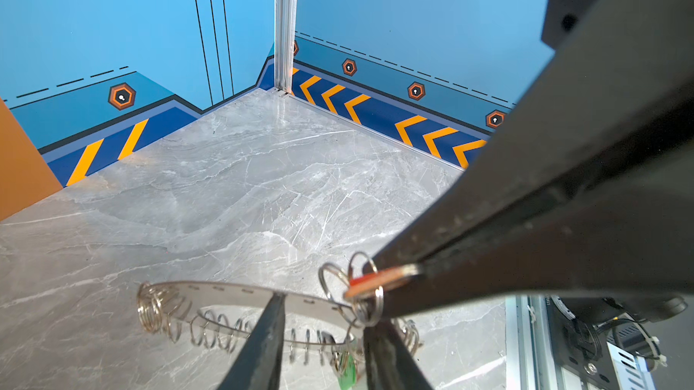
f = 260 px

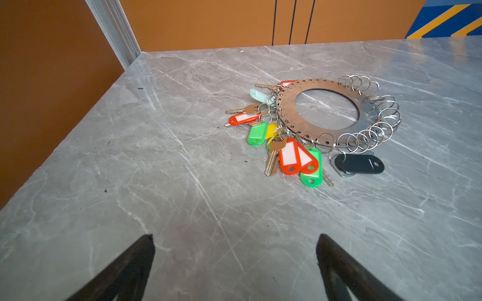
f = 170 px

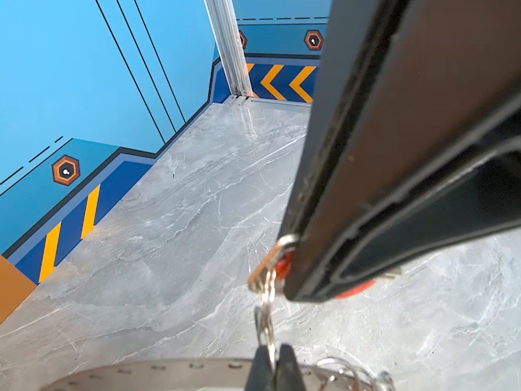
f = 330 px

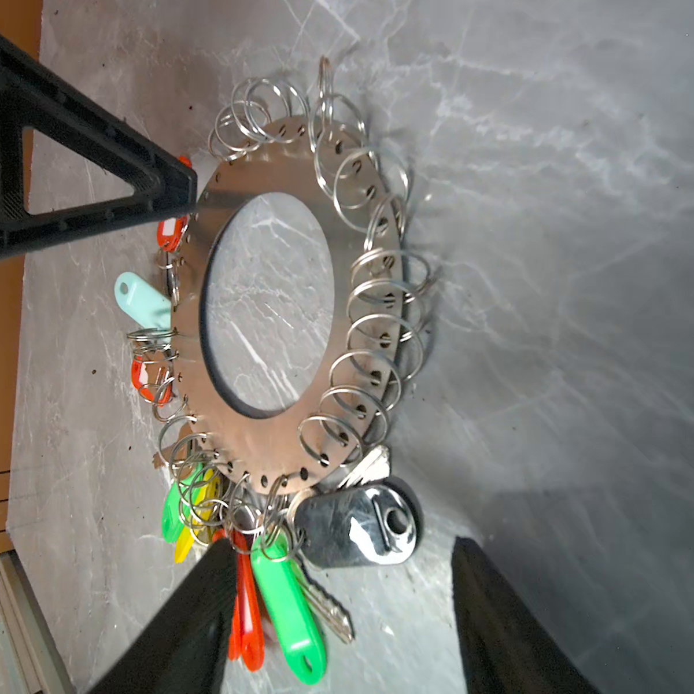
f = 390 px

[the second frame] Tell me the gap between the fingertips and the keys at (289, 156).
12.4 cm from the fingertips.
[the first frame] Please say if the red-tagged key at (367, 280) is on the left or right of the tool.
That's right.
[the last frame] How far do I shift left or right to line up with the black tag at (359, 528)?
That's 0.7 cm to the right.
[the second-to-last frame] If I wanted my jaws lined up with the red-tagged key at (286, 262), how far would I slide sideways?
Roughly 0.4 cm to the right for the red-tagged key at (286, 262).
